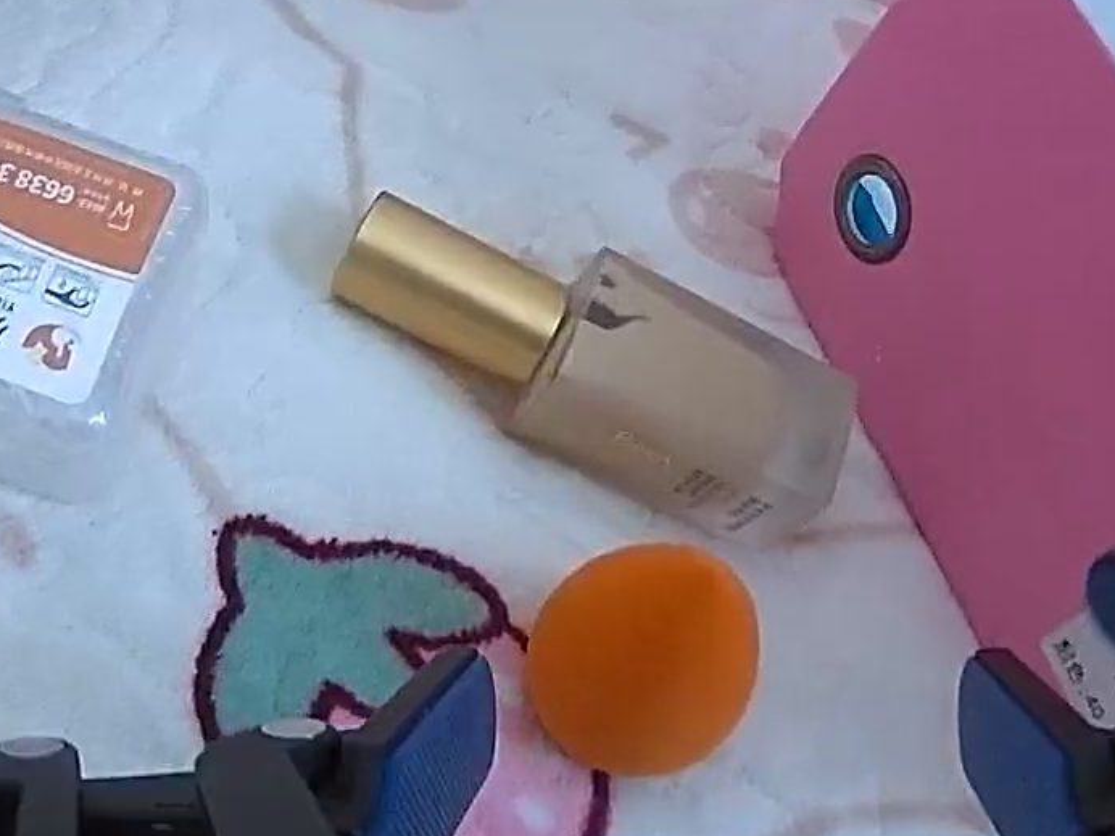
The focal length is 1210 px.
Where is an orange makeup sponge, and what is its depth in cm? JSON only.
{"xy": [646, 645], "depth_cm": 19.4}
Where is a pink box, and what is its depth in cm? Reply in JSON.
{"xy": [1077, 368], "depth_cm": 23.8}
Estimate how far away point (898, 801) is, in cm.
23.7
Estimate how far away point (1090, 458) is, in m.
0.239
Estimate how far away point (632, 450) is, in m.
0.243
